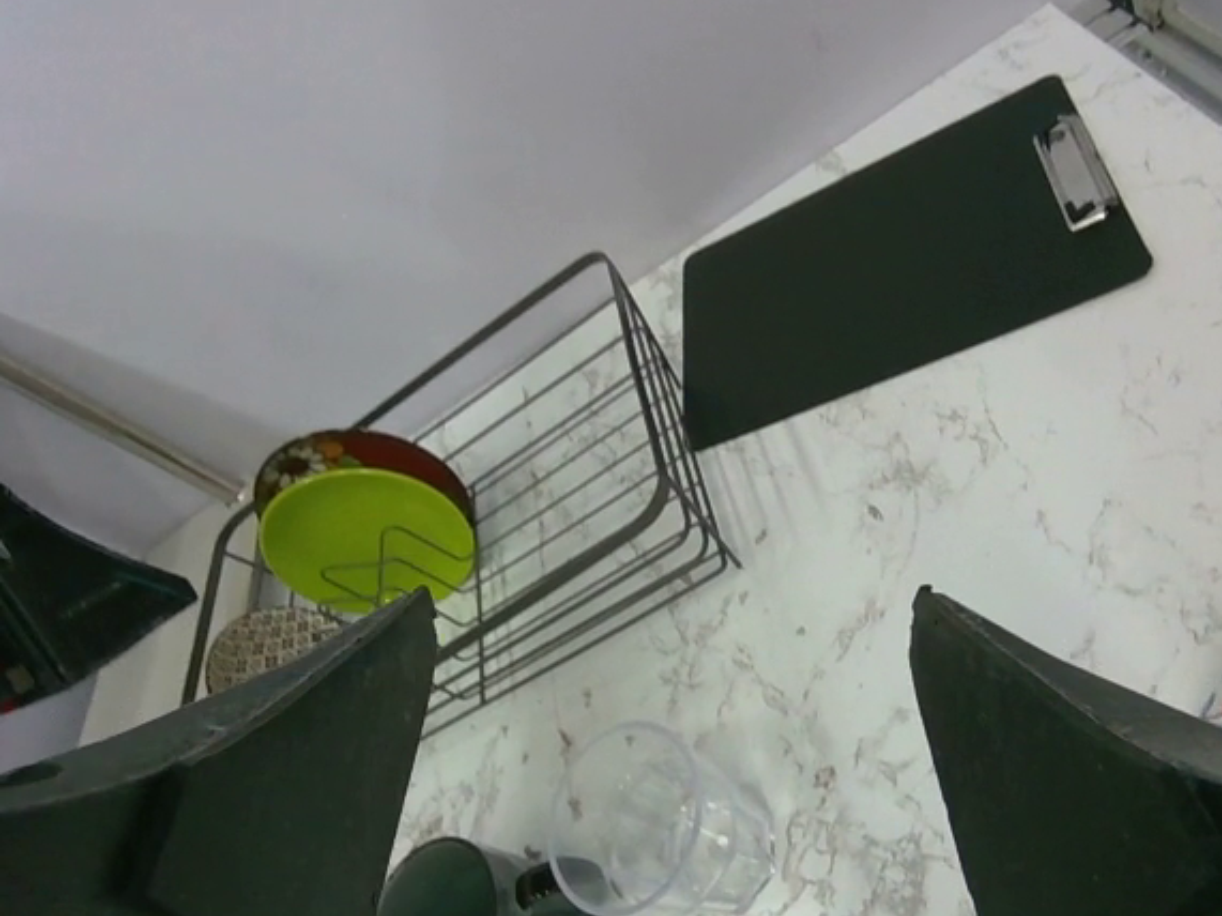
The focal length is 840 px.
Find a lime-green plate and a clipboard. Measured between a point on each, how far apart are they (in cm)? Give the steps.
Lime-green plate: at (354, 538), depth: about 59.9 cm
Clipboard: at (987, 227), depth: about 54.2 cm
Offset across the image: about 48.1 cm
Depth offset = 59.9 - 54.2 = 5.7 cm
Straight-line distance = sqrt(offset across the image^2 + depth offset^2) = sqrt(48.1^2 + 5.7^2) = 48.4 cm
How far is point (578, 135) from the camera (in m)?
0.637
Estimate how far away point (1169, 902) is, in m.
0.071
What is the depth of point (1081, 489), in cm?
42.1
